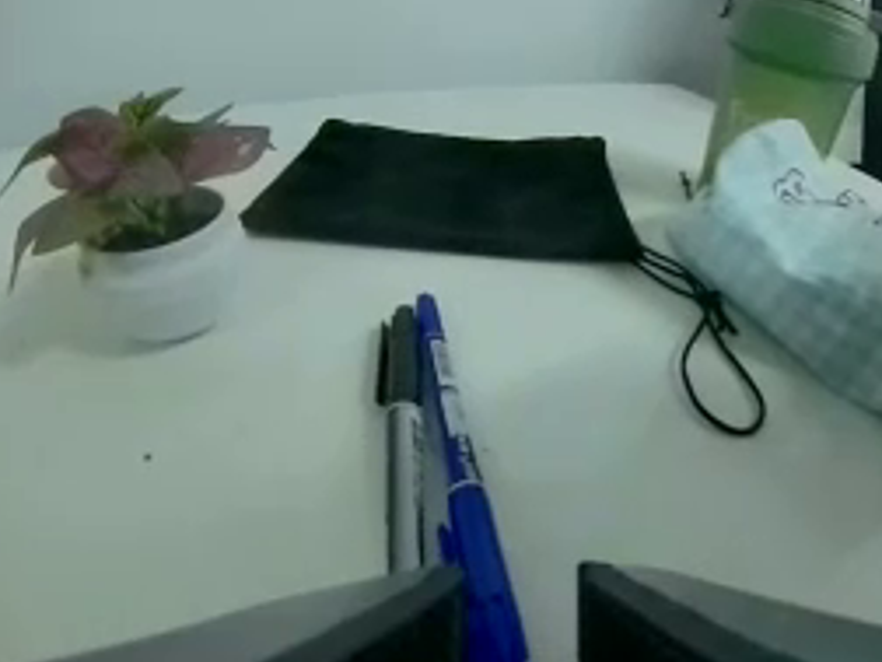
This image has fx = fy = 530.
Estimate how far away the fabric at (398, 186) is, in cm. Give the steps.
Physical size ≈ 19.0 cm
Opposite edges: (277, 178), (616, 202)
Size in the image = √((616 − 277)² + (202 − 178)²) = 340 px
Depth = focal length × physical size / size in the image = 530 × 19.0 / 340 = 29.6 cm
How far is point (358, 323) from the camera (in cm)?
19.7
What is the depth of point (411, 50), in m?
0.508
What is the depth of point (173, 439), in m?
0.143
